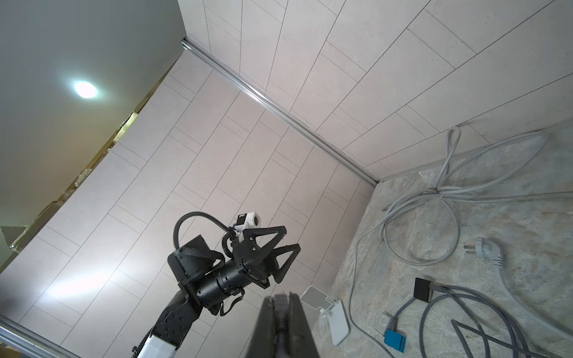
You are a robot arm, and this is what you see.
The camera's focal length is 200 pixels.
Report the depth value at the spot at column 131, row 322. 0.677 metres.
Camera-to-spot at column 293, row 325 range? 0.073 metres.
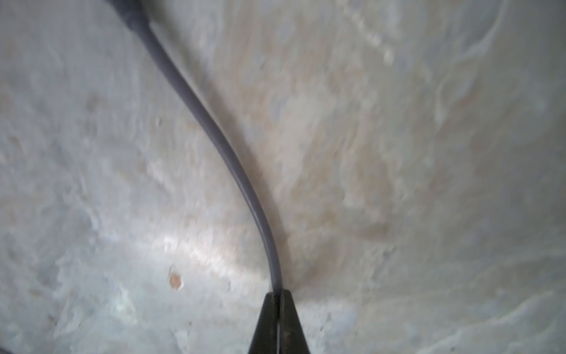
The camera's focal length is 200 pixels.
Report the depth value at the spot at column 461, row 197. 0.082 metres.
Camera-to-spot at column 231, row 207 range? 0.091 metres.
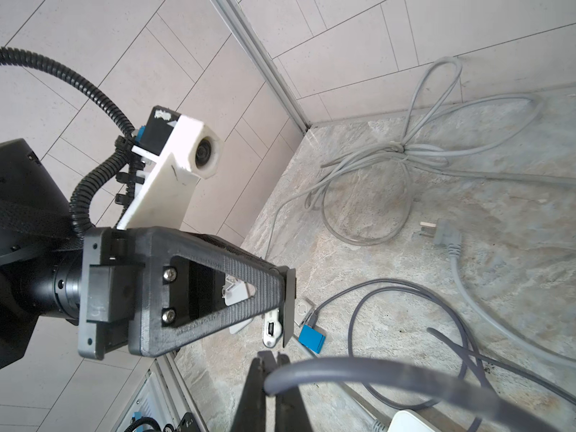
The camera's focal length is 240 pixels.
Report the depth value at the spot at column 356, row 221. 0.482 metres.
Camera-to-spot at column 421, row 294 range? 0.353 metres.
